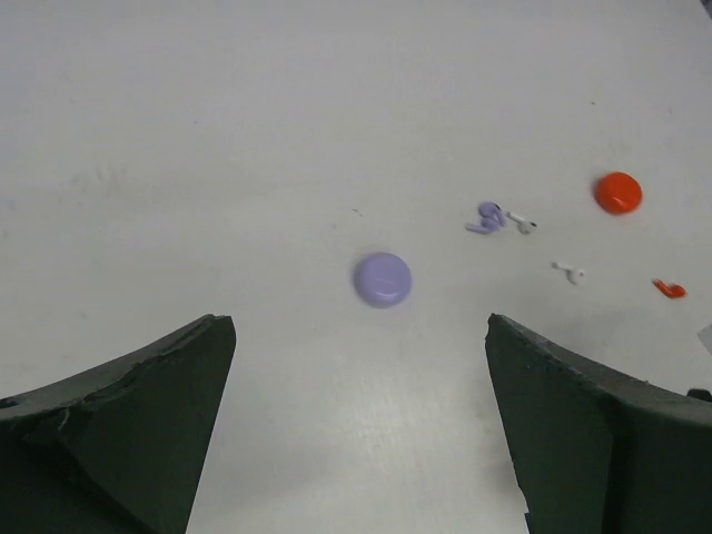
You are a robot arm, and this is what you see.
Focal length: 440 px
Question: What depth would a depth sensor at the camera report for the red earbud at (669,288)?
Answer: 0.459 m

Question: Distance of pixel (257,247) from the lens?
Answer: 0.389 m

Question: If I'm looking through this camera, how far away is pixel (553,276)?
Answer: 0.439 m

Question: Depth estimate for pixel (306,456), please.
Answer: 0.341 m

